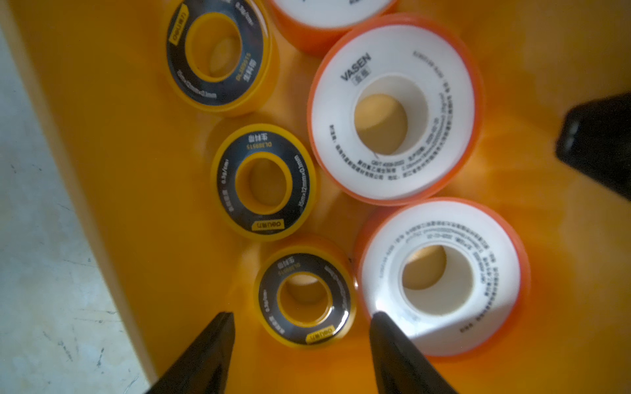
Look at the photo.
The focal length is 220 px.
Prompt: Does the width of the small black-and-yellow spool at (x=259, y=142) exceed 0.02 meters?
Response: Yep

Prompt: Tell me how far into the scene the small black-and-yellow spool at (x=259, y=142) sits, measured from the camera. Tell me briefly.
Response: Around 0.105 meters.

